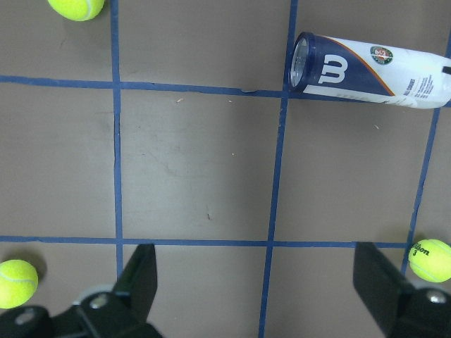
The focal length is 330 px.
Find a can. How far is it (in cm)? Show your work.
Location: (335, 67)
Endpoints: (368, 101), (376, 44)
Apparent span = sqrt((376 - 368)**2 + (101 - 44)**2) = 58 px
Actual span ~ 7.3 cm
Depth = focal length * actual span / apparent span = 330 * 7.3 / 58 = 41.5 cm
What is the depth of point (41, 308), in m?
0.097
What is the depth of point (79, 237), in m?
0.511
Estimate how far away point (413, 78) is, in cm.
41.7
